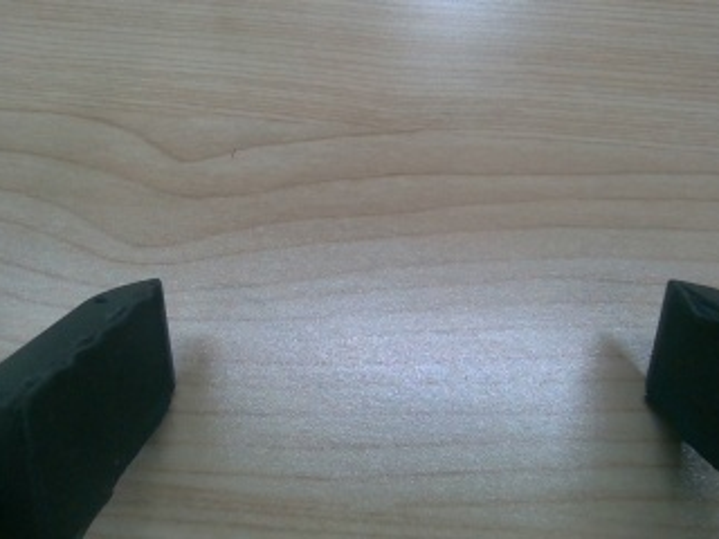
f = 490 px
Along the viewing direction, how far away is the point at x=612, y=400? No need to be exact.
10 cm
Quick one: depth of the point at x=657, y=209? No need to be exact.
11 cm
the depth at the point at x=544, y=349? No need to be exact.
10 cm
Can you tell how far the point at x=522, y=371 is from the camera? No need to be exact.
10 cm
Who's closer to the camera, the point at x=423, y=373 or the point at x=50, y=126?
the point at x=423, y=373
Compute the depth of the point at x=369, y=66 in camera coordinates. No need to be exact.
14 cm
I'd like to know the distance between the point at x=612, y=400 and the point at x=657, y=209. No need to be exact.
5 cm
